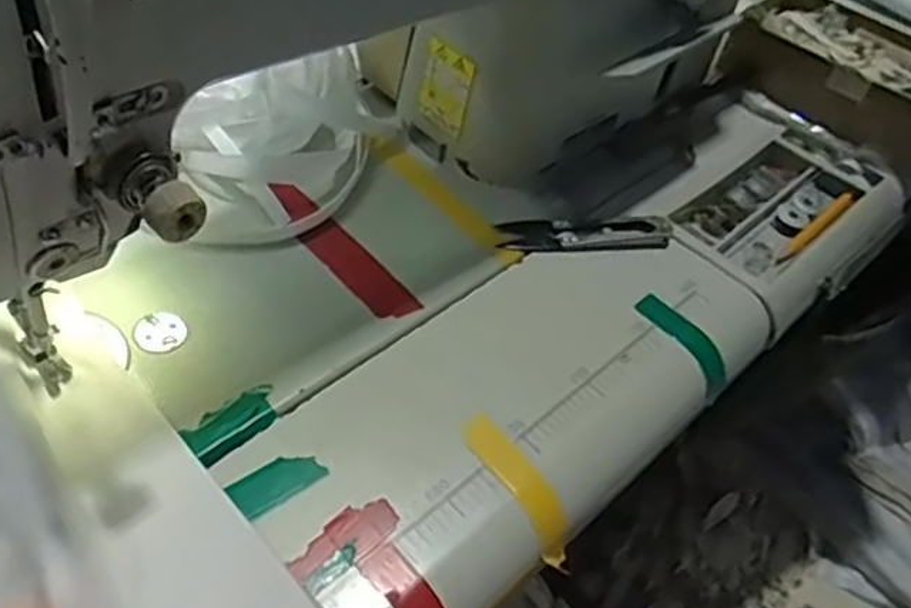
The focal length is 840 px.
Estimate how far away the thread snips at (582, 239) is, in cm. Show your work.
Edge pixels: (501, 238), (670, 231)
Real size across the line of sight ≈ 9.7 cm
Size in pixels = √((670 − 501)² + (238 − 231)²) = 169 px
Distance = focal length × real size ÷ size in pixels = 840 × 9.7 ÷ 169 = 48.2 cm
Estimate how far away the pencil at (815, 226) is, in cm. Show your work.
Edge pixels: (783, 259), (854, 194)
Real size across the line of sight ≈ 6.0 cm
Size in pixels = √((854 − 783)² + (259 − 194)²) = 96 px
Distance = focal length × real size ÷ size in pixels = 840 × 6.0 ÷ 96 = 52.5 cm
